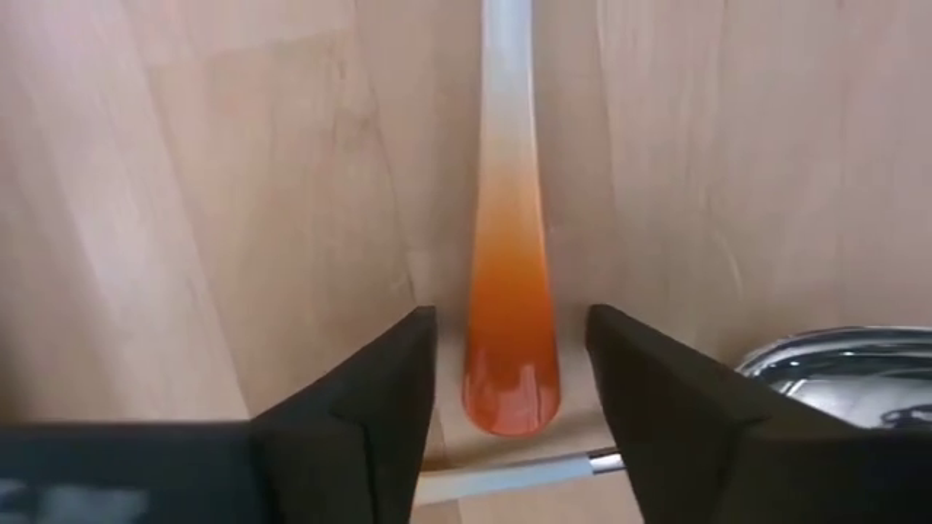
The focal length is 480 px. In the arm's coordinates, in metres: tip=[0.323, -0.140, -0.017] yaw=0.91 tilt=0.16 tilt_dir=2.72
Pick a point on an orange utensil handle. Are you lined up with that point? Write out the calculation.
Orange utensil handle: at (510, 335)
Going straight down, the gripper lands at: (509, 339)
Error right in the image ≈ -0.001 m
Error up in the image ≈ 0.007 m
Image right, in the arm's axes = (cos(yaw), sin(yaw)) = (cos(0.91), sin(0.91)) = (0.614, 0.790)
Image up, in the arm's axes = (-sin(yaw), cos(yaw)) = (-0.790, 0.614)
Move = error right × image right + error up × image up = -0.001 × (0.614, 0.790) + 0.007 × (-0.790, 0.614) = (-0.006, 0.004) m
New position = tip + move = (0.323, -0.140) + (-0.006, 0.004) = (0.317, -0.136) m
Length of the move = √((-0.006)² + 0.004²) = 0.007 m
Lined up (within 0.02 m)? 0.007 < 0.02, so yes
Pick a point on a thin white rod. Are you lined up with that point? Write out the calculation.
Thin white rod: at (510, 473)
Going straight down, the gripper lands at: (509, 339)
Error right in the image ≈ 0.000 m
Error up in the image ≈ -0.028 m
Image right, in the arm's axes = (cos(yaw), sin(yaw)) = (cos(0.91), sin(0.91)) = (0.614, 0.790)
Image up, in the arm's axes = (-sin(yaw), cos(yaw)) = (-0.790, 0.614)
Move = error right × image right + error up × image up = 0.000 × (0.614, 0.790) + (-0.028) × (-0.790, 0.614) = (0.022, -0.017) m
New position = tip + move = (0.323, -0.140) + (0.022, -0.017) = (0.345, -0.157) m
Length of the move = √(0.022² + (-0.017)²) = 0.028 m
Lined up (within 0.02 m)? 0.028 ≥ 0.02, so no
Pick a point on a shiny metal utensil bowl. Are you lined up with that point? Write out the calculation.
Shiny metal utensil bowl: at (845, 370)
Going straight down, the gripper lands at: (509, 339)
Error right in the image ≈ 0.066 m
Error up in the image ≈ 0.000 m
Image right, in the arm's axes = (cos(yaw), sin(yaw)) = (cos(0.91), sin(0.91)) = (0.614, 0.790)
Image up, in the arm's axes = (-sin(yaw), cos(yaw)) = (-0.790, 0.614)
Move = error right × image right + error up × image up = 0.066 × (0.614, 0.790) + 0.000 × (-0.790, 0.614) = (0.041, 0.052) m
New position = tip + move = (0.323, -0.140) + (0.041, 0.052) = (0.364, -0.088) m
Length of the move = √(0.041² + 0.052²) = 0.066 m
Lined up (within 0.02 m)? 0.066 ≥ 0.02, so no
